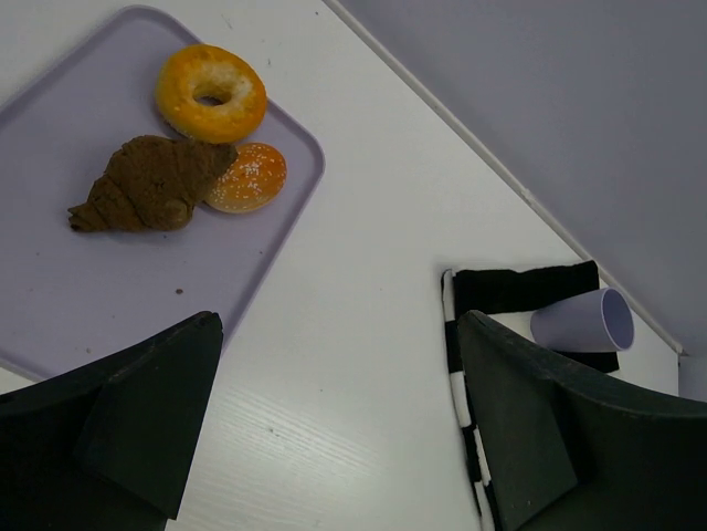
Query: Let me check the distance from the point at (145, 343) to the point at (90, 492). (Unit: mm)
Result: Estimated: 40 millimeters.
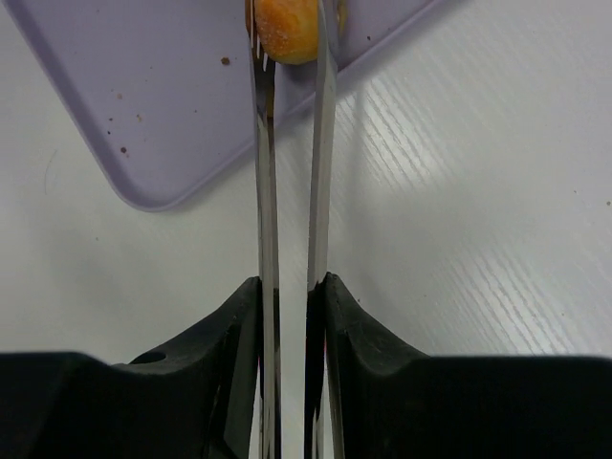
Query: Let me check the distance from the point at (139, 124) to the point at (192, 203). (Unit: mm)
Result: Estimated: 58 millimeters.
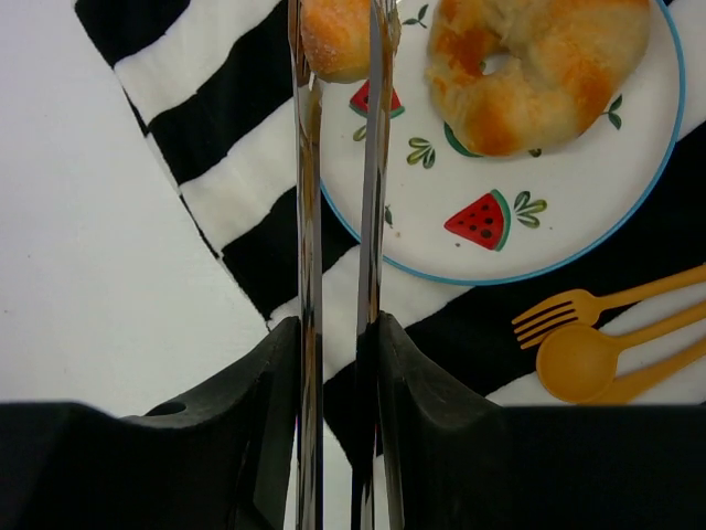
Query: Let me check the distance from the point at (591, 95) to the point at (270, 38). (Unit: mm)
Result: Estimated: 210 millimeters.
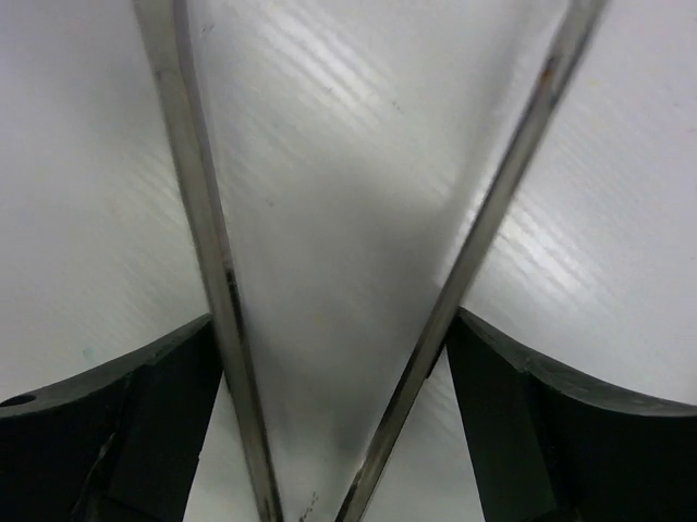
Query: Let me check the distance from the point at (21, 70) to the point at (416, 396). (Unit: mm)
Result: Estimated: 165 millimeters.
